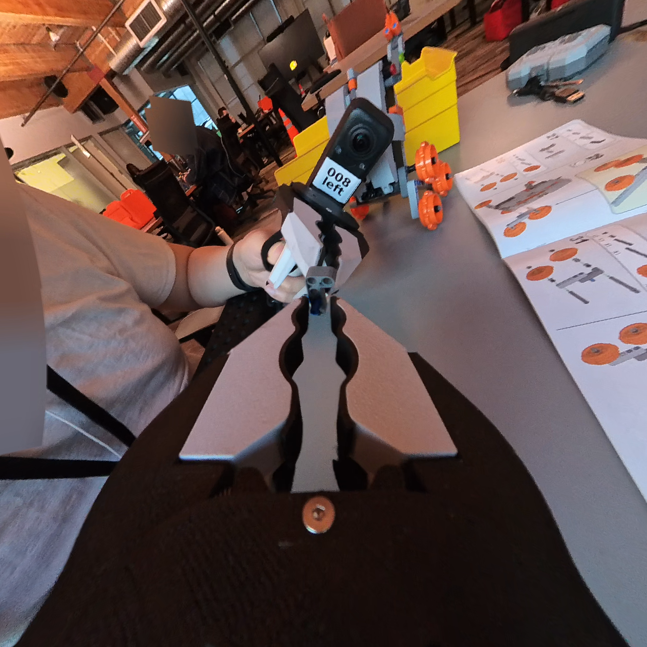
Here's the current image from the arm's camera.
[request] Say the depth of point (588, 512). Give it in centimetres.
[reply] 11.8 centimetres
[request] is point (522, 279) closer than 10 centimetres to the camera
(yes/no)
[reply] No
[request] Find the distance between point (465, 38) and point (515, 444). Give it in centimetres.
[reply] 602.9 centimetres
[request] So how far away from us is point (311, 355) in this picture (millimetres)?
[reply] 271 millimetres
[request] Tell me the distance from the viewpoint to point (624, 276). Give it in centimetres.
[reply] 16.7 centimetres
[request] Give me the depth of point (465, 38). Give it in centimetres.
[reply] 399.0 centimetres
